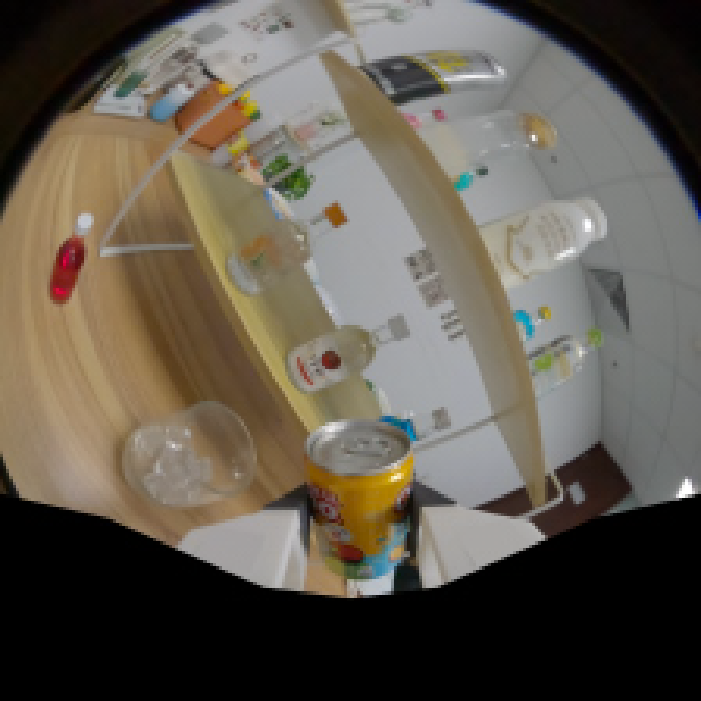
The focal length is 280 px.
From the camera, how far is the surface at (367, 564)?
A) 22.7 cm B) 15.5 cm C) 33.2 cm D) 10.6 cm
D
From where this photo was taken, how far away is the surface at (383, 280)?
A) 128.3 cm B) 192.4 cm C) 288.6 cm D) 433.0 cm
B
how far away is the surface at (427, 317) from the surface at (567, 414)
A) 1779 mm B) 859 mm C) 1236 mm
A
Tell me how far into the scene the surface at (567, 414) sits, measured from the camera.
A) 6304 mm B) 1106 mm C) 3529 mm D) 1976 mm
D
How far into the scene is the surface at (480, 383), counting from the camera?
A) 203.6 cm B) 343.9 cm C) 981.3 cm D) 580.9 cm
A
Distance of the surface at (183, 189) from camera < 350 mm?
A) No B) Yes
B
